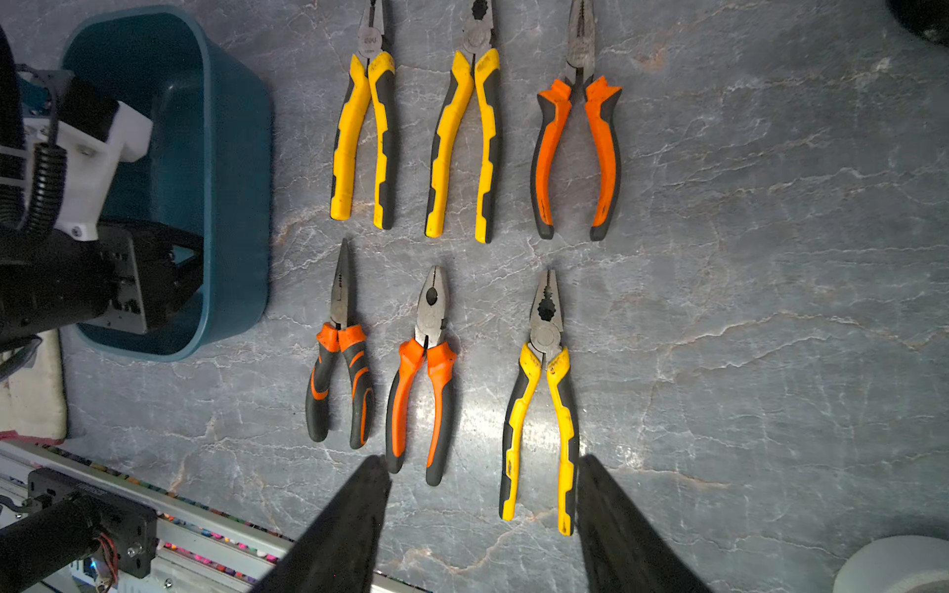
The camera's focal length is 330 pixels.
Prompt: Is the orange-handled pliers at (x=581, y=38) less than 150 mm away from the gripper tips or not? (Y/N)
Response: N

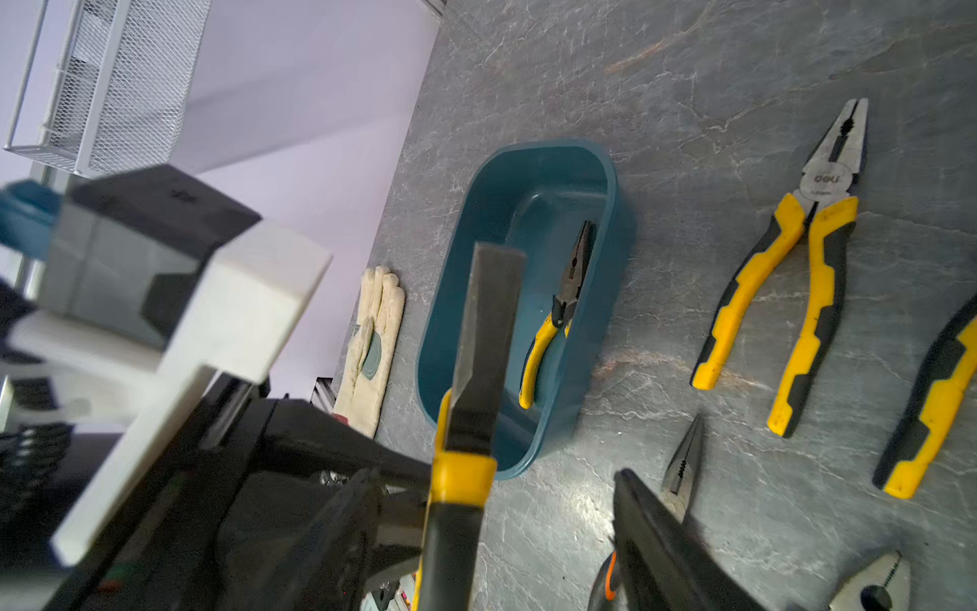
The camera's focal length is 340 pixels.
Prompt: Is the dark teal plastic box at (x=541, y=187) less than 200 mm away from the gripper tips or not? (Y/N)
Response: N

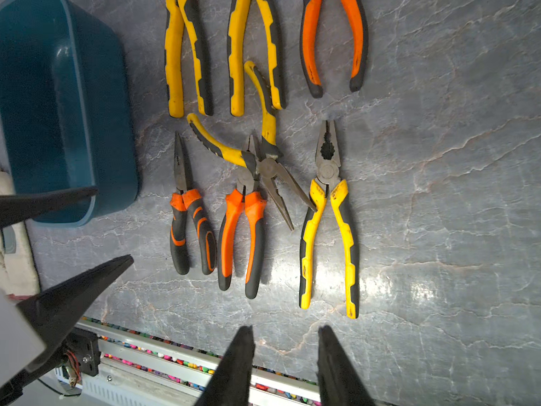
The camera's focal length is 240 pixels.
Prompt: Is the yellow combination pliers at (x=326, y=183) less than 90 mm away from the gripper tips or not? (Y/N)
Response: N

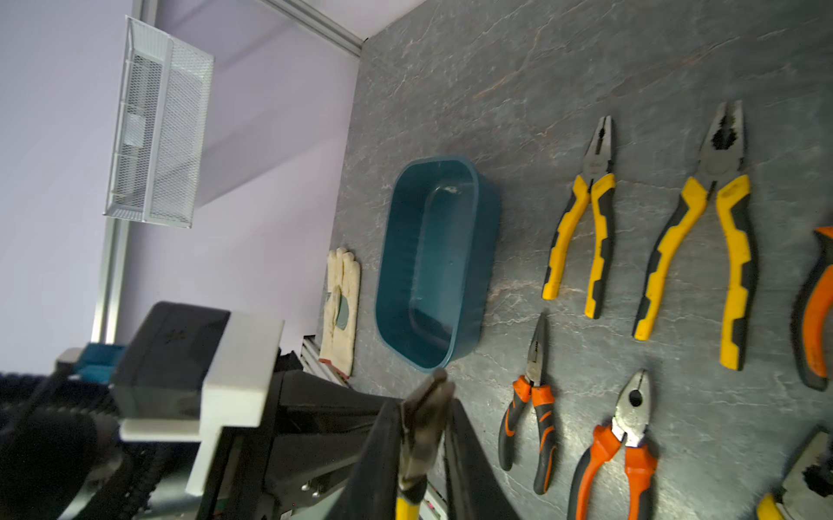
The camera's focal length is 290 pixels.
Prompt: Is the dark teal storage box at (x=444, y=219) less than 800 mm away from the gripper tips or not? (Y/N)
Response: Y

